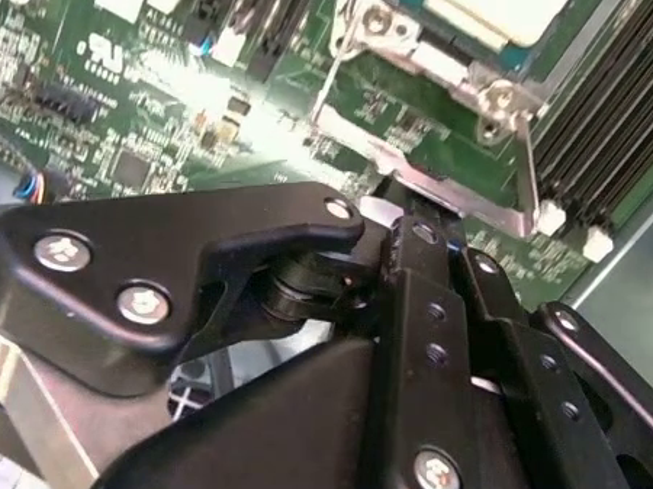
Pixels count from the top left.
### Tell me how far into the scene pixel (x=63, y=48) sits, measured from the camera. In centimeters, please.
Its depth is about 18.9 cm.

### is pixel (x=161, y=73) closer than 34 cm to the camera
Yes.

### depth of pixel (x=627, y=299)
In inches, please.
That's 7.4 in.

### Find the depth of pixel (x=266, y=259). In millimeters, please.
Close to 113 mm.

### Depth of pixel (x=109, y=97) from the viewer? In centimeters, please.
About 19.6 cm.

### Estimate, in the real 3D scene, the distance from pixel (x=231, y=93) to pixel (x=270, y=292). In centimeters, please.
10.0 cm or so.

